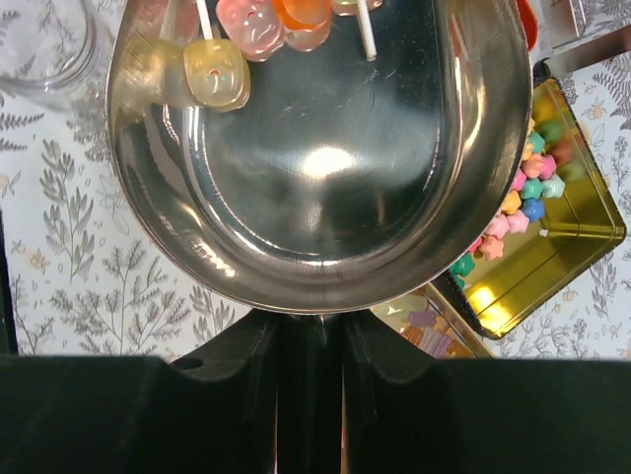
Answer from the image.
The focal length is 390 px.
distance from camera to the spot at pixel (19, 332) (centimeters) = 29.8
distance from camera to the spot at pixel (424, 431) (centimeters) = 4.5
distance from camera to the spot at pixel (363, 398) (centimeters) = 7.2
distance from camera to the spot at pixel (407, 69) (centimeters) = 13.0
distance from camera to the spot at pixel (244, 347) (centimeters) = 8.4
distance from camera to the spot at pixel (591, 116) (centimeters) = 39.9
